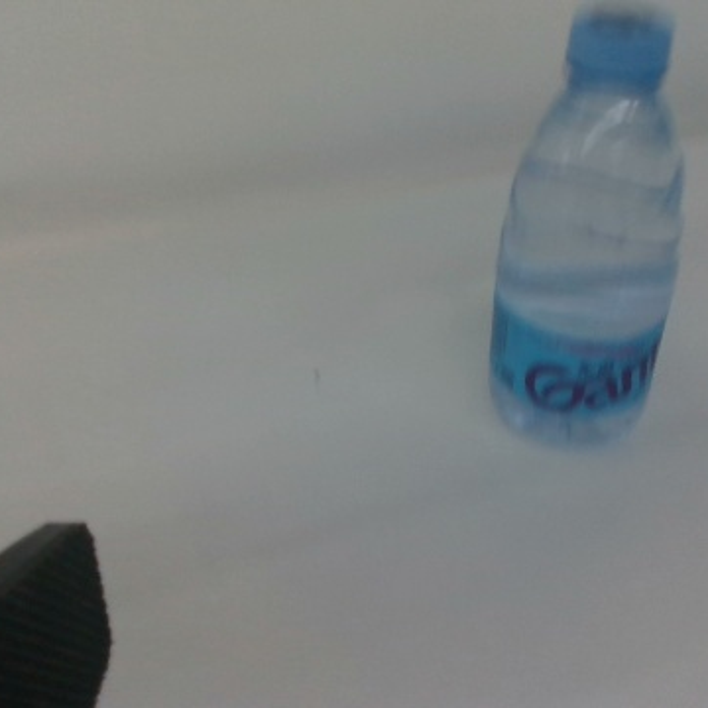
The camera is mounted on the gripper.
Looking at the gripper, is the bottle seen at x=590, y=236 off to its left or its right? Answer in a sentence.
The bottle seen at x=590, y=236 is positioned to the gripper's right.
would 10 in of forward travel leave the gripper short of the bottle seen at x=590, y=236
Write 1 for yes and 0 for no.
0
